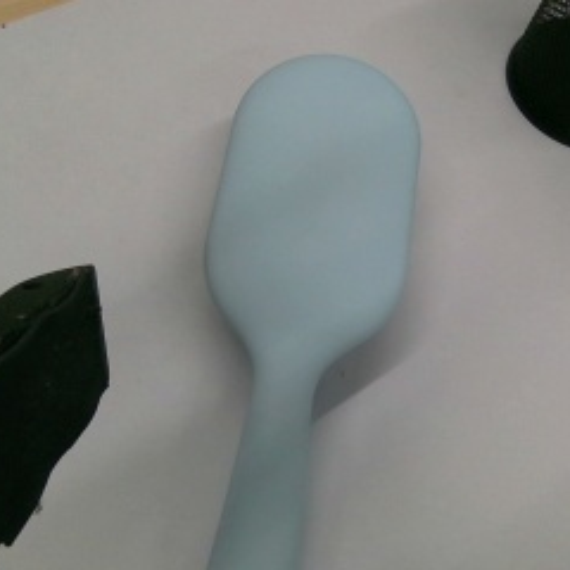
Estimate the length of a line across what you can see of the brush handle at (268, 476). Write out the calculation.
Physical size ≈ 2.3 cm
Edge pixels: (234, 469), (306, 485)
Size in the image = √((306 − 234)² + (485 − 469)²) = 74 px
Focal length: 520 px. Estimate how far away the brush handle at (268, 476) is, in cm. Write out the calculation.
Distance from the camera = focal length × physical size / size in the image = 520 × 2.3 / 74 = 16.2 cm
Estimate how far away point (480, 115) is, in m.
0.253
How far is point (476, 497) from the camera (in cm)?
18.7
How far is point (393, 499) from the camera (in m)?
0.185
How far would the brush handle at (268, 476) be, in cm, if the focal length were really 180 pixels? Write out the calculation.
Distance from the camera = focal length × physical size / size in the image = 180 × 2.3 / 74 = 5.6 cm
